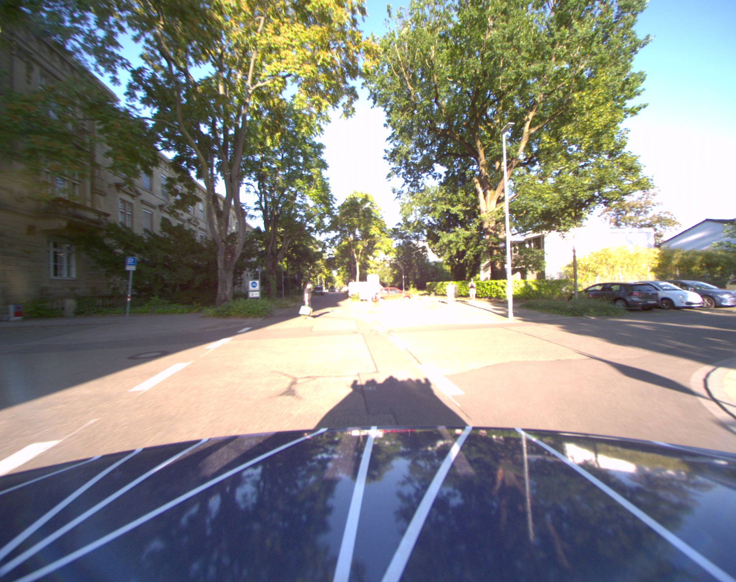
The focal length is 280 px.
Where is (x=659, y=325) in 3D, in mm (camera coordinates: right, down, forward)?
(10822, 1279, 10181)

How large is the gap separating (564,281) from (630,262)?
5.36 m

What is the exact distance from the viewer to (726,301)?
44.8ft

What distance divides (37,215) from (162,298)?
7.87 metres

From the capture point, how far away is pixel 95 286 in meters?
20.9

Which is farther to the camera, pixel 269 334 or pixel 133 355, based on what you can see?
pixel 269 334

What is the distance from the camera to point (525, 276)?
28.7 metres

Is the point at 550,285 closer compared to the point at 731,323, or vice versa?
the point at 731,323

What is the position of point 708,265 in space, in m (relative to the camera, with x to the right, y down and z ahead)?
(26.58, -1.98, 21.24)

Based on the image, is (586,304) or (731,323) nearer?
(731,323)

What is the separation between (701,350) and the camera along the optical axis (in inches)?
260

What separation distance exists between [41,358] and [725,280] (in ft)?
131

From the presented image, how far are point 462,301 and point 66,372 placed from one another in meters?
23.1

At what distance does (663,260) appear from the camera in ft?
66.5

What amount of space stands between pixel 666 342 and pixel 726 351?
3.31 feet

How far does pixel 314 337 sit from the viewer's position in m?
9.69

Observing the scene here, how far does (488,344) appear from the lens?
767cm

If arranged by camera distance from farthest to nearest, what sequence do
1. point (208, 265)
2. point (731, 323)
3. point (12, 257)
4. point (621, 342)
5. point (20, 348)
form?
point (208, 265) → point (12, 257) → point (731, 323) → point (20, 348) → point (621, 342)

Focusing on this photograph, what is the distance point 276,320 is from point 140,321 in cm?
690

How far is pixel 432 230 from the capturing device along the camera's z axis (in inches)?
1366

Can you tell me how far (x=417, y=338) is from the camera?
876cm

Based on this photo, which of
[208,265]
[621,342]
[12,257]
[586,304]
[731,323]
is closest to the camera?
[621,342]

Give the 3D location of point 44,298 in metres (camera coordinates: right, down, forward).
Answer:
(-18.83, 0.42, 16.83)
